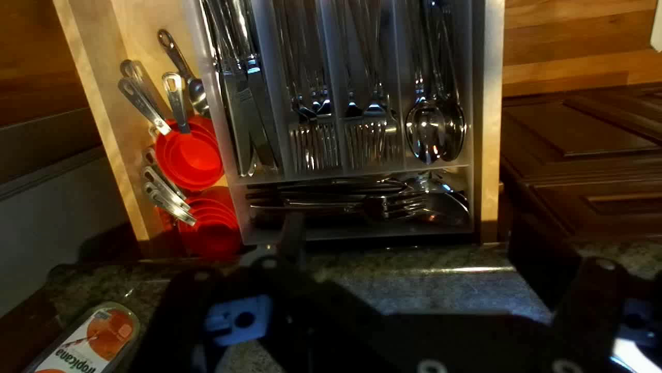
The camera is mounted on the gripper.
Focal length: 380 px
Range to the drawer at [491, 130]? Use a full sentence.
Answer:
Along the camera's viewing axis, the drawer at [491, 130] is 14.8 in out.
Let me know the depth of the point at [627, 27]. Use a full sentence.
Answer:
As far as I can tell, the point at [627, 27] is 38.6 in from the camera.
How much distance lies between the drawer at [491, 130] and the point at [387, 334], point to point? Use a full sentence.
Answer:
The drawer at [491, 130] and the point at [387, 334] sit about 13.5 in from each other.
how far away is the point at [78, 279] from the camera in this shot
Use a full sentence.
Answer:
In this image, the depth of the point at [78, 279] is roughly 16.2 in.
